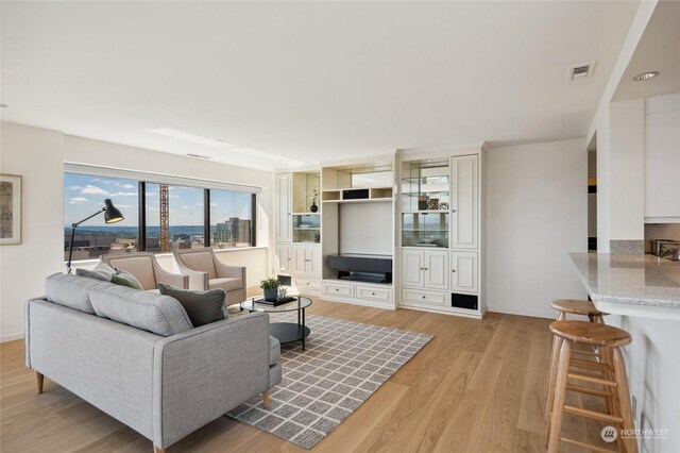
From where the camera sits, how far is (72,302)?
2.35 m

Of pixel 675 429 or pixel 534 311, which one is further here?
pixel 534 311

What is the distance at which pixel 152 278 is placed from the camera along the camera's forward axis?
179 inches

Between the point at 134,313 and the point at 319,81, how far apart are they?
2.03m

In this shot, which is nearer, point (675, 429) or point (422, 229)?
point (675, 429)

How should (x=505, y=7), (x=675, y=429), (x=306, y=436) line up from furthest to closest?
(x=306, y=436)
(x=505, y=7)
(x=675, y=429)

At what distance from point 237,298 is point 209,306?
3.06 meters

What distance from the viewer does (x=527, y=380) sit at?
9.28 feet

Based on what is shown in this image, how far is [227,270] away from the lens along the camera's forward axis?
5223 millimetres

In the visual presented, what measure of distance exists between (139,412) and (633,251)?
3504 mm

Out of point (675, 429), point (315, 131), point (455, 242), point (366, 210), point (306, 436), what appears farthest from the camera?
point (366, 210)

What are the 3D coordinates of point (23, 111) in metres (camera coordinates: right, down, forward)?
(-3.06, -1.12, 3.27)

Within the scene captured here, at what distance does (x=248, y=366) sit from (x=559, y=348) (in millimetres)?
2014

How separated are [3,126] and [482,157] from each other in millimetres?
5715

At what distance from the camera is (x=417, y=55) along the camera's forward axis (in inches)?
87.2

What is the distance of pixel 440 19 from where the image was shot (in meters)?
1.82

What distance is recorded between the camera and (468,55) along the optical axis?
2.21 metres

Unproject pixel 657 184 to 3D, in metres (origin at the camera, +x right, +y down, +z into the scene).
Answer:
(2.34, -0.31, 2.50)

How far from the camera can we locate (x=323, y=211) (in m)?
5.82

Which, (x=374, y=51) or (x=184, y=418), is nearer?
(x=184, y=418)

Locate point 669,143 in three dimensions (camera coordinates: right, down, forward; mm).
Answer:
(2411, -610, 2471)

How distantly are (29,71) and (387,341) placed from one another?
152 inches

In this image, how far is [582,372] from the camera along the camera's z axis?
3176mm
